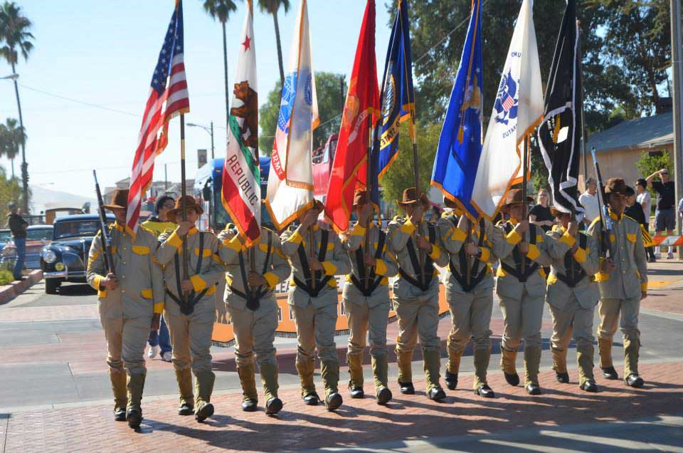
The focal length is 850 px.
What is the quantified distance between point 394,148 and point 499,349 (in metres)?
3.61

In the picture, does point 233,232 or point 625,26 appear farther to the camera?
point 625,26

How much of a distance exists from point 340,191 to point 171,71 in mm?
1927

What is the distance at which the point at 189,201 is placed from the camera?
7.61 metres

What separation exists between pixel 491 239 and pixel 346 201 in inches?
57.8

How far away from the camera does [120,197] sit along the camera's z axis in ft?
25.1

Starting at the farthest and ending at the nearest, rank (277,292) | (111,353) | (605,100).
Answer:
(605,100) → (277,292) → (111,353)

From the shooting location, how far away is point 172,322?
7.44 meters

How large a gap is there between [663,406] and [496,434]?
5.76ft

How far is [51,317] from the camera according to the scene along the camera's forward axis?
15867 millimetres

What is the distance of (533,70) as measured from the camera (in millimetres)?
8461

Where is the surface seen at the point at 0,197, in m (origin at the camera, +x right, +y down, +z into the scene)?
(-28.14, -2.38, 69.75)

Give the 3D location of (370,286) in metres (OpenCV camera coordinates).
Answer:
(0.27, 0.57, 7.96)

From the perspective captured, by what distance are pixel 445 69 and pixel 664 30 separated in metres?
13.2

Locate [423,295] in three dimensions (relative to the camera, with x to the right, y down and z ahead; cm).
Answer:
(79, 66, 809)

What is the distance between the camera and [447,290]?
8281mm

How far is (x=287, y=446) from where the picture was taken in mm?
6539

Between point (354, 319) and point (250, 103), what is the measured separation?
2259 millimetres

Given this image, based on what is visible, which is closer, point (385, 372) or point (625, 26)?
point (385, 372)

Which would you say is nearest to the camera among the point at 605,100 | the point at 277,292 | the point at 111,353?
the point at 111,353

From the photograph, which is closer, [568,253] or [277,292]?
[568,253]

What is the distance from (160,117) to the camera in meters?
7.75

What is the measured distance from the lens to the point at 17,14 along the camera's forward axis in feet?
211
